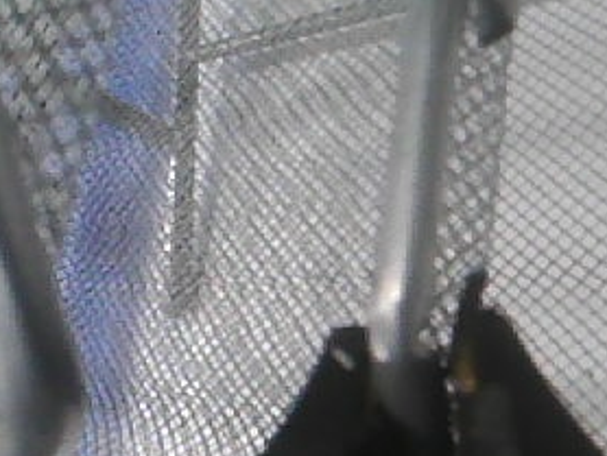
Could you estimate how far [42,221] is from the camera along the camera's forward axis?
0.293 feet

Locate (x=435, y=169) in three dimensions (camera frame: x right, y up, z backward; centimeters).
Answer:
(1.3, 0.6, -10.2)

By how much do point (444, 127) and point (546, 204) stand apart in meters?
0.166

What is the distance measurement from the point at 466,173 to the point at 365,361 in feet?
0.072

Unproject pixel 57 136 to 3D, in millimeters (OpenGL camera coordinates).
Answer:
(-24, 9, -110)

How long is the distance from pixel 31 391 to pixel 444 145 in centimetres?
4.3

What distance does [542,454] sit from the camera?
85 millimetres

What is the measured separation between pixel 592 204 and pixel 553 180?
1.4cm

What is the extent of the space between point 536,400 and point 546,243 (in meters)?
0.172

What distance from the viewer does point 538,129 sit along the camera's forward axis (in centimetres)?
26.8

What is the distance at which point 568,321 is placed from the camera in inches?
9.89

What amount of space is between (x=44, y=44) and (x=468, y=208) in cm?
4.6

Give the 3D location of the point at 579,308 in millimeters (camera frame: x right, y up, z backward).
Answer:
(64, -19, -249)

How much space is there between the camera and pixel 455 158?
0.106 m

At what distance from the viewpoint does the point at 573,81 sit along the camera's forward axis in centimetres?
26.2

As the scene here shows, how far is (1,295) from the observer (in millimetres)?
84

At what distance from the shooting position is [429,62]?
4.08 inches

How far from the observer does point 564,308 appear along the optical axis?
0.827ft
